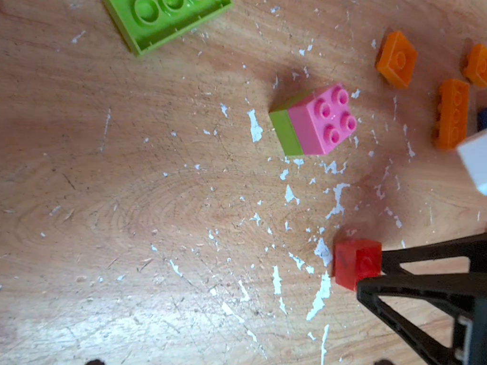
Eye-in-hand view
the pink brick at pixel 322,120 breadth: 3.6 cm
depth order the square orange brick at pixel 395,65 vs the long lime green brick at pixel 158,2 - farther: the square orange brick
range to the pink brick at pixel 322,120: 19.1 cm
